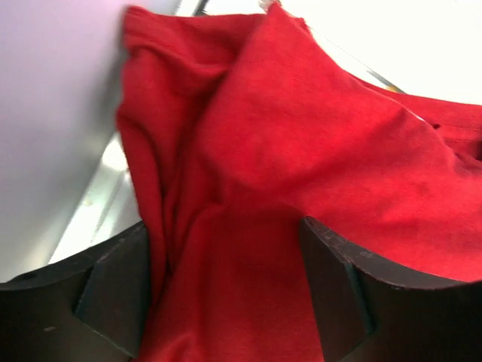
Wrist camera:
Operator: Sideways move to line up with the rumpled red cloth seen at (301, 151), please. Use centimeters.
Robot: 3.3 cm to the right
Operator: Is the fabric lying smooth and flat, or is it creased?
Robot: It is creased, with raised folds running through it.
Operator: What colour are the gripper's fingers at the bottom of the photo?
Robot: Black or very dark grey
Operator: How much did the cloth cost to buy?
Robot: I can't tell what the cloth cost from a photo.
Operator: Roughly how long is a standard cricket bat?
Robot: A full-size cricket bat is usually around 85 to 90 centimetres long, and the rules cap it at about 96.5 centimetres.
